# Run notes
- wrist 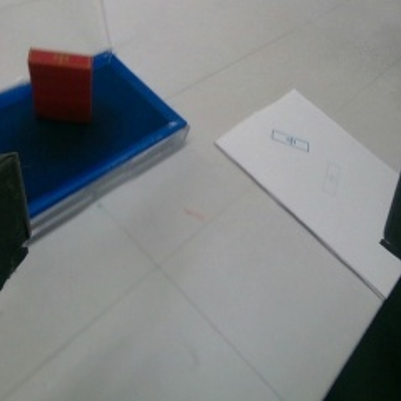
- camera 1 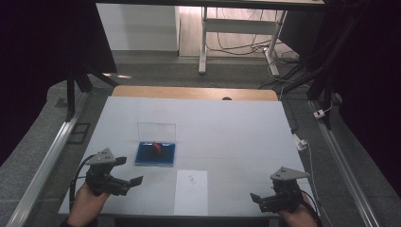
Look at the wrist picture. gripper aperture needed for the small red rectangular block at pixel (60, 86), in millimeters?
32
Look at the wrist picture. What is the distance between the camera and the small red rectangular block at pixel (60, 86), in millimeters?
200
